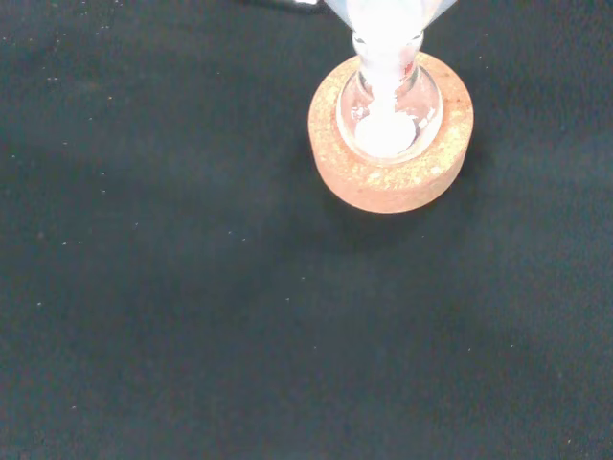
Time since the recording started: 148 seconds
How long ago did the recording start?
148 seconds
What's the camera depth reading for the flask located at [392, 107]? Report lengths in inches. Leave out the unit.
10.2
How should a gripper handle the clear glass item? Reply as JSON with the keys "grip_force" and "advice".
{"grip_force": "gentle", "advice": "Hold it around the neck, lift it straight up slowly, and avoid knocking the glass."}
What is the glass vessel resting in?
a round cork ring
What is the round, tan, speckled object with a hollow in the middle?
a cork ring stand
